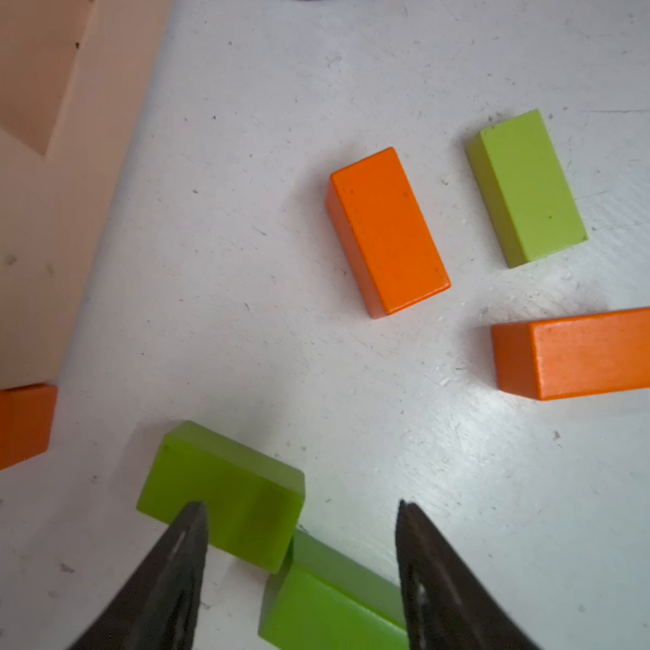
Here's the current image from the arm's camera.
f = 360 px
In the wrist cam, what up/down offset separates the end effector's pointing axis from the green rectangular brick at pixel (330, 605)?
Answer:
Target offset 0.064 meters down.
gripper to the orange block at pixel (369, 201): go left or go right?
Answer:
Confirmed: right.
Tell me the sideways offset of the green block at pixel (514, 161) relative to the end effector.
Answer:
0.097 meters right to line up with the green block at pixel (514, 161).
sideways move needed to align with the green rectangular brick at pixel (330, 605)?
Answer:
It comes to 0.013 meters right.
How far in the gripper's pointing direction does the green rectangular brick at pixel (330, 605) lie beyond the fingertips?
Answer:
Approx. 0.014 meters.
Given the gripper's current pointing direction, how far ahead of the fingertips is the orange block at pixel (369, 201)?
Answer:
0.089 meters along the approach axis.
Robot self-check: advance 0.3 meters in gripper direction; still short of the green block at pixel (514, 161)? (yes/no)
Answer:
no
